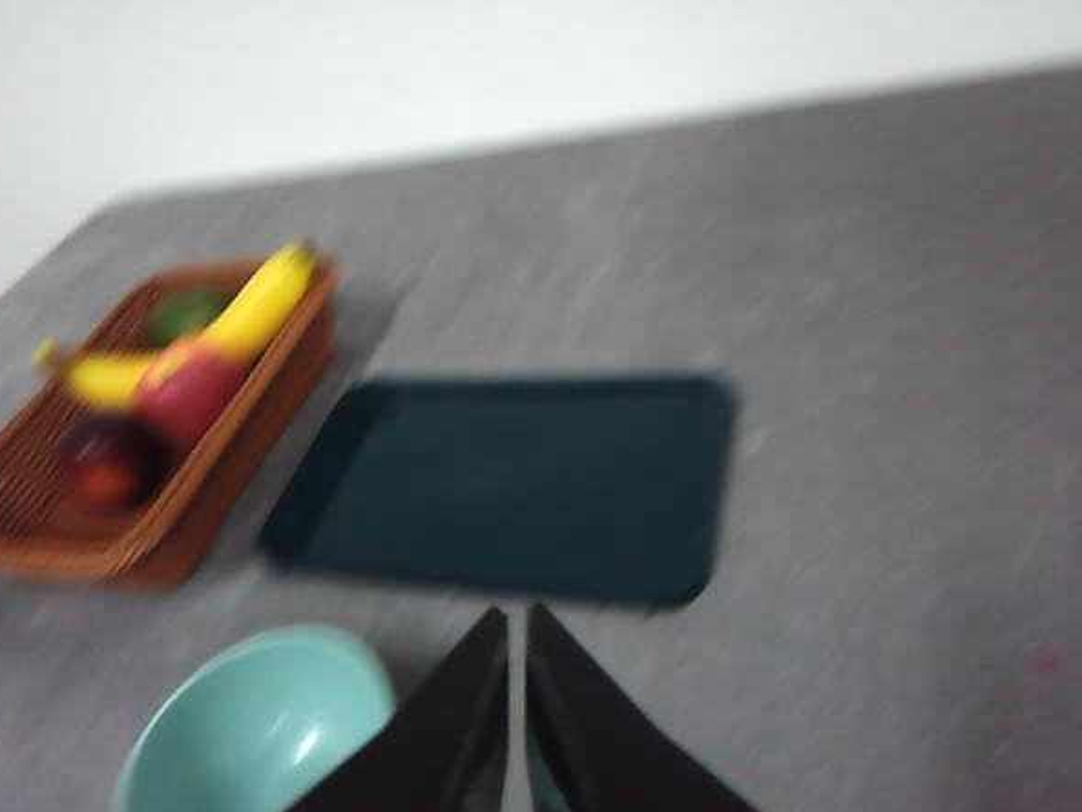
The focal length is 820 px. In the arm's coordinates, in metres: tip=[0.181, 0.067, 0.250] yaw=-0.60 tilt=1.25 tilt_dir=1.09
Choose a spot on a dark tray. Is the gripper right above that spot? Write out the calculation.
Dark tray: pixel (517, 484)
Spot straight below the gripper: below the picture
Offset right in the picture ≈ -0.072 m
Offset up in the picture ≈ 0.262 m
Picture right, in the arm's axes = (cos(yaw), sin(yaw)) = (cos(-0.60), sin(-0.60)) = (0.825, -0.565)
Picture up, in the arm's axes = (-sin(yaw), cos(yaw)) = (0.565, 0.825)
Move = offset right · picture right + offset up · picture up = -0.072 · (0.825, -0.565) + 0.262 · (0.565, 0.825) = (0.089, 0.257) m
Target = tip + move = (0.181, 0.067) + (0.089, 0.257) = (0.270, 0.324) m
Distance to move = √(0.089² + 0.257²) = 0.272 m
Lined up (within 0.02 m)? 0.272 ≥ 0.02, so no
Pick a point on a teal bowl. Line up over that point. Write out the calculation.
Teal bowl: pixel (252, 741)
Spot straight below the gripper: below the picture
Offset right in the picture ≈ -0.200 m
Offset up in the picture ≈ 0.124 m
Picture right, in the arm's axes = (cos(yaw), sin(yaw)) = (cos(-0.60), sin(-0.60)) = (0.825, -0.565)
Picture up, in the arm's axes = (-sin(yaw), cos(yaw)) = (0.565, 0.825)
Move = offset right · picture right + offset up · picture up = -0.200 · (0.825, -0.565) + 0.124 · (0.565, 0.825) = (-0.095, 0.215) m
Target = tip + move = (0.181, 0.067) + (-0.095, 0.215) = (0.086, 0.282) m
Distance to move = √((-0.095)² + 0.215²) = 0.235 m
Lined up before moving (within 0.02 m)? 0.235 ≥ 0.02, so no
